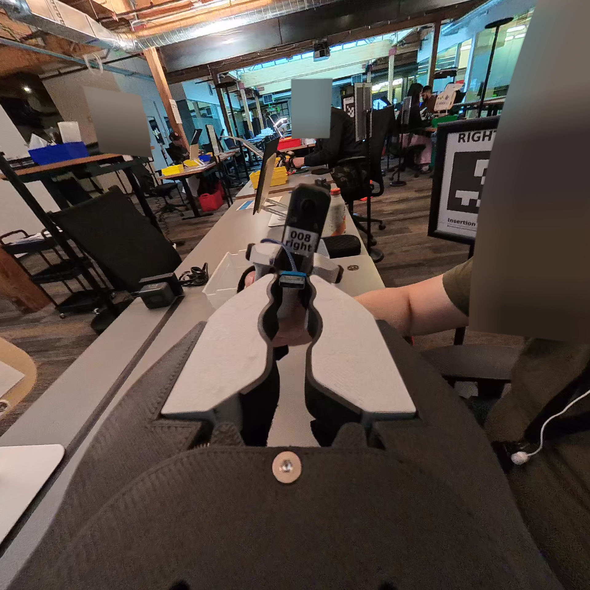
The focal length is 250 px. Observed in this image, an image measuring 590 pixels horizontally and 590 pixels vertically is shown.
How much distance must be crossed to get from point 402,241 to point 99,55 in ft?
22.988

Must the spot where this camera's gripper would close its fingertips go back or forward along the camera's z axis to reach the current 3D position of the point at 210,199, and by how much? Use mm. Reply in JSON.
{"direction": "forward", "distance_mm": 4271}

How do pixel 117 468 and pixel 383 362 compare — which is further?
pixel 383 362

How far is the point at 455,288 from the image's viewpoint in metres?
0.390

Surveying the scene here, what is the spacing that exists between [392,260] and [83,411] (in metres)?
2.117

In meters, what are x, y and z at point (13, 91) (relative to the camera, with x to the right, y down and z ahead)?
(-5.496, -3.979, 4.831)

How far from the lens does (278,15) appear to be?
428.4cm

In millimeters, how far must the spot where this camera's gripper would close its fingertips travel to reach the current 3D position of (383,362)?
78

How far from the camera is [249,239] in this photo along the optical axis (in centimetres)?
113.5

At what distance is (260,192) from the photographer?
1080 mm

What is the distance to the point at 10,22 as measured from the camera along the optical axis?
3.666 m

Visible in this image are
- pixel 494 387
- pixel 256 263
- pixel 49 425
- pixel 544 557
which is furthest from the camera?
pixel 494 387

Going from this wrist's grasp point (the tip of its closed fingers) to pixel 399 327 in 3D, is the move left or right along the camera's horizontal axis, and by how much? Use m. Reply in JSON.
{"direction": "right", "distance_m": 0.187}

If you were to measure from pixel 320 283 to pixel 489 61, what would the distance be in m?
6.991

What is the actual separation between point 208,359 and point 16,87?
8.342 m

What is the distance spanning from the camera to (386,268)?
2.033 m

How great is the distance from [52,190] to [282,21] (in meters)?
5.297

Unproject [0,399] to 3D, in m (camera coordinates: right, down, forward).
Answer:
(-0.380, 0.135, 0.319)

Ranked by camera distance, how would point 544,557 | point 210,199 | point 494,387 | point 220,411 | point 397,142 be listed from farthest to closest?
point 210,199, point 397,142, point 494,387, point 544,557, point 220,411

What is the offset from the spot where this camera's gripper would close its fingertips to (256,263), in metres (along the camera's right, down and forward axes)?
(-0.027, -0.014, 0.035)

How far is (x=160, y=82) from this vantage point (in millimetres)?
4967

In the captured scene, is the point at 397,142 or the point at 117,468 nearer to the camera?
the point at 117,468

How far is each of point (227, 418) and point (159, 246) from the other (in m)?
1.328

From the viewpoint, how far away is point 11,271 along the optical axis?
2.224 metres

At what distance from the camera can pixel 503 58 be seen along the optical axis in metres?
4.516

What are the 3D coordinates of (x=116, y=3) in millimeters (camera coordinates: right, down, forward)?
(-2881, -4715, 4004)

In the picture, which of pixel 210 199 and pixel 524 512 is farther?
pixel 210 199
